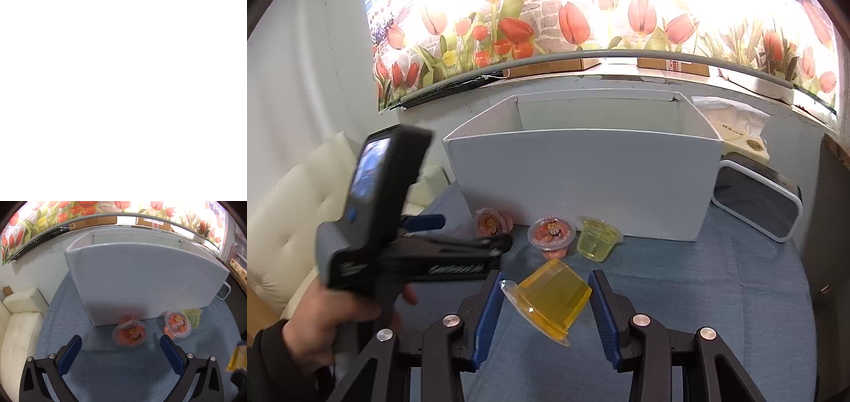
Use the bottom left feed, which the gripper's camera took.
> I want the one farther from the camera, the white open box located at (139, 281) or the pale yellow-green cup located at (193, 316).
(1) the white open box
(2) the pale yellow-green cup
(2)
> I want the one farther from the camera, the spot at pixel (74, 290) or the spot at pixel (48, 314).
(1) the spot at pixel (74, 290)
(2) the spot at pixel (48, 314)
(1)
> I want the one farther from the camera, the spot at pixel (171, 347) or the spot at pixel (129, 236).
(1) the spot at pixel (171, 347)
(2) the spot at pixel (129, 236)
(2)
> I want the one farther from the camera, the spot at pixel (51, 307) or the spot at pixel (174, 350).
(1) the spot at pixel (51, 307)
(2) the spot at pixel (174, 350)
(1)
> I need to know: is the spot at pixel (81, 262) over 100 mm from the camera?
(1) Yes
(2) No
(2)
